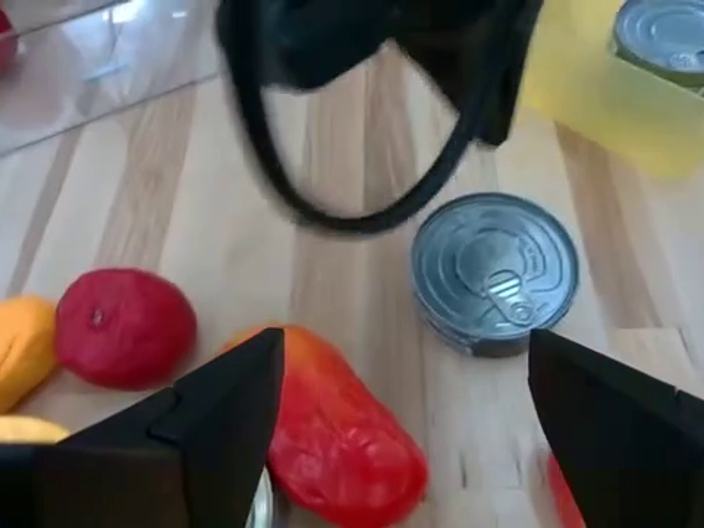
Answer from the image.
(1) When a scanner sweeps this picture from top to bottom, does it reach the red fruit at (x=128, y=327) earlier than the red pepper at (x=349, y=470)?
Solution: yes
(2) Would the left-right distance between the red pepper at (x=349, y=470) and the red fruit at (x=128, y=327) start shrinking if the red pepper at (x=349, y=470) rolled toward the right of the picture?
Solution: no
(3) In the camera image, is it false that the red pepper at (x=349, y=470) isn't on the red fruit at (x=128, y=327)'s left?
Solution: no
